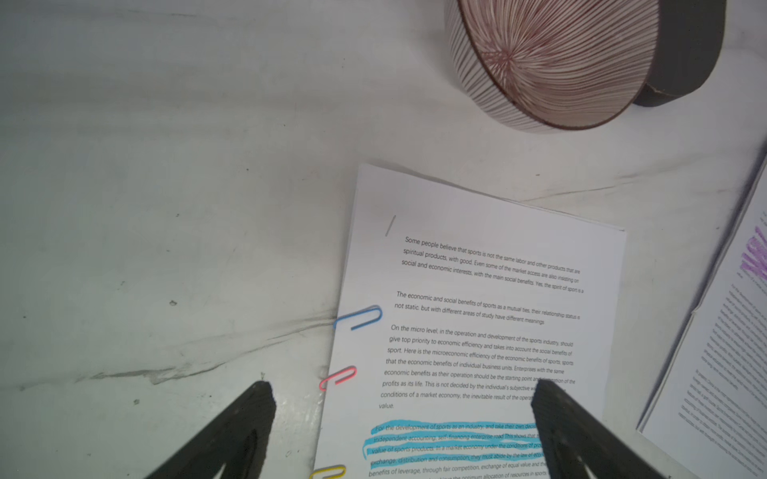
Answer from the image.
**Question:** Euclidean distance, fingertips → the blue paperclip at (374, 308)? Give it in centimeters.
**Answer:** 7

**Question:** How far must the end effector move forward until its tips are level with the striped bowl at (552, 62)? Give it in centimeters.
**Answer:** 13

**Question:** State the lateral offset of the striped bowl at (552, 62) with respect to the gripper tips. Give it in centimeters. Positive means right.
**Answer:** 9

**Question:** Teleop question: on the wrist feed, do I drive up or down to aim at the striped bowl at (552, 62)?
**Answer:** up

